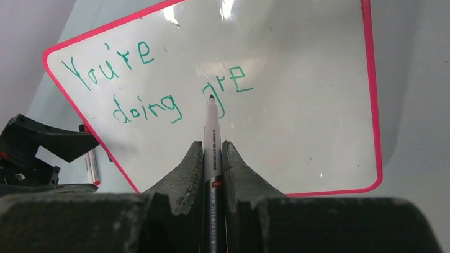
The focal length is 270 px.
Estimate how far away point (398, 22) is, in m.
0.364
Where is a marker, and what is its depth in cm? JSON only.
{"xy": [213, 230], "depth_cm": 9.0}
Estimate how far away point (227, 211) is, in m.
0.091
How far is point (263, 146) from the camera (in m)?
0.321
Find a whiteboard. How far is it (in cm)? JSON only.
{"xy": [257, 40], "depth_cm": 24.9}
